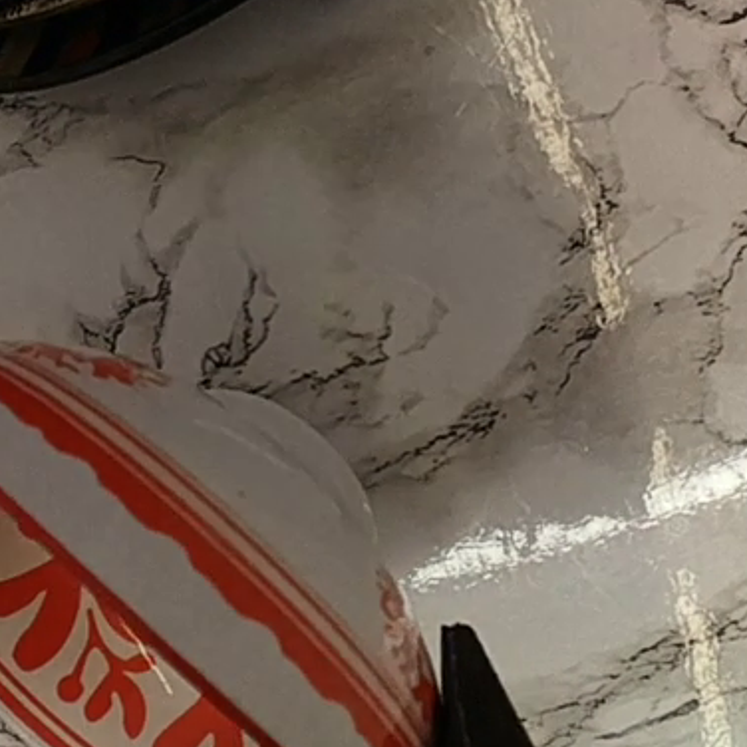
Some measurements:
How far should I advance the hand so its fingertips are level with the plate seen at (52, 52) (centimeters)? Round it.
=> 7 cm more.
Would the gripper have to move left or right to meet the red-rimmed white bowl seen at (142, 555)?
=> Left, judging by the image.
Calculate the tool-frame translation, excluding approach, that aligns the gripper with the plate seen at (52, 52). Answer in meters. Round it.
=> It's 0.08 m left and 0.08 m up in the gripper's frame.
